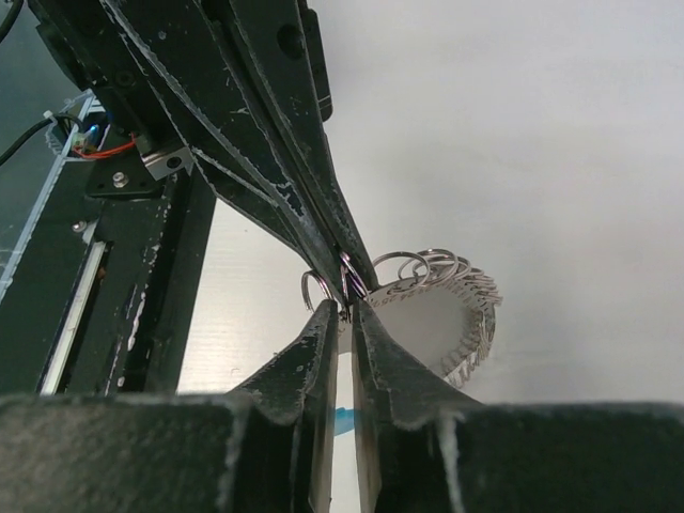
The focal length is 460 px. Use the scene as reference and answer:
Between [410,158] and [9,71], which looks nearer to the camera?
[410,158]

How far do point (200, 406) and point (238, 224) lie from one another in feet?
1.201

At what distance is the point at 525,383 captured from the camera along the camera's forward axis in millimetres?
302

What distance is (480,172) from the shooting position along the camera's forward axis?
15.62 inches

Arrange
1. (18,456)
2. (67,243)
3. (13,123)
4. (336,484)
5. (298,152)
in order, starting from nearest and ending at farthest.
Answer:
(18,456)
(298,152)
(336,484)
(67,243)
(13,123)

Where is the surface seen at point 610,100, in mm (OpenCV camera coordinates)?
(254, -147, 427)

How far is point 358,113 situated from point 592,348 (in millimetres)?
290

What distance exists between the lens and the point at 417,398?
7.5 centimetres

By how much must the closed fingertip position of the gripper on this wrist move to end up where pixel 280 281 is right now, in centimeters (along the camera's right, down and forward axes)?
(-4.8, 0.2, 20.9)

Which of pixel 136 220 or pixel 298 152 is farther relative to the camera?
pixel 136 220

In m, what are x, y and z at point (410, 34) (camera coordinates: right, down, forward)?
(0.076, -0.245, 0.504)

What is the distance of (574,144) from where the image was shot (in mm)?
404

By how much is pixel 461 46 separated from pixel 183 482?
1.750 ft

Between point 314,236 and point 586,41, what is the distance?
1.570 ft

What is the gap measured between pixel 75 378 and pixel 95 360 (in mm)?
18

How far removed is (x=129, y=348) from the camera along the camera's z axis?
0.338 meters

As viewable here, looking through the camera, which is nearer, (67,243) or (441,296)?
(441,296)

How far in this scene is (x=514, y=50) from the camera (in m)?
0.477

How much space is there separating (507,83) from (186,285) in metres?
0.357

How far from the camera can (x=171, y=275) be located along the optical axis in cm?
38.0

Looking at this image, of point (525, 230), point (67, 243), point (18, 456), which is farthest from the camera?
point (67, 243)

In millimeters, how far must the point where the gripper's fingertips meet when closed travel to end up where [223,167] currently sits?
67

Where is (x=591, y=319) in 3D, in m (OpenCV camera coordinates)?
(0.177, 0.044, 0.320)

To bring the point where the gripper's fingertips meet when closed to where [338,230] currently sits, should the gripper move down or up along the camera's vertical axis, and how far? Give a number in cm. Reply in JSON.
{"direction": "up", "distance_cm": 2.5}

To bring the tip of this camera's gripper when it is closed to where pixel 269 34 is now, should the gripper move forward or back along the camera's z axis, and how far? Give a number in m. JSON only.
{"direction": "back", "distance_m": 0.021}

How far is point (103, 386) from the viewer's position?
1.065 feet

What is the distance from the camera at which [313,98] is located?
137mm
